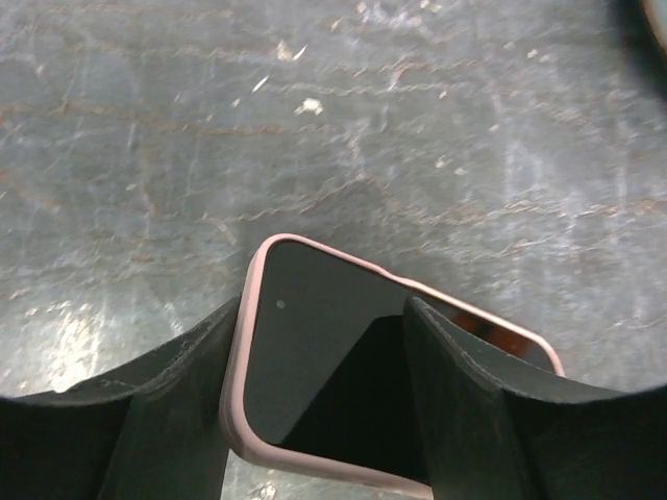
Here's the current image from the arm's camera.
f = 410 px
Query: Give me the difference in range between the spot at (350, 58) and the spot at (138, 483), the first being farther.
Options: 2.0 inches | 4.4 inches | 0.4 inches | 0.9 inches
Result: 4.4 inches
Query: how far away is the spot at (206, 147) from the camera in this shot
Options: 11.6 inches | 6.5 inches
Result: 6.5 inches
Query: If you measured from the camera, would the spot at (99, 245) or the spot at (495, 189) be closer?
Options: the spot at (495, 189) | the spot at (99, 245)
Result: the spot at (99, 245)
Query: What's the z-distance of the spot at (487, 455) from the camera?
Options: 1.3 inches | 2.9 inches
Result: 2.9 inches
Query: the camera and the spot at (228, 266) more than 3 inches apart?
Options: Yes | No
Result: Yes
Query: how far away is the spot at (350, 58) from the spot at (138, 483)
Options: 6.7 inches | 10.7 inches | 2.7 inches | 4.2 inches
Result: 6.7 inches
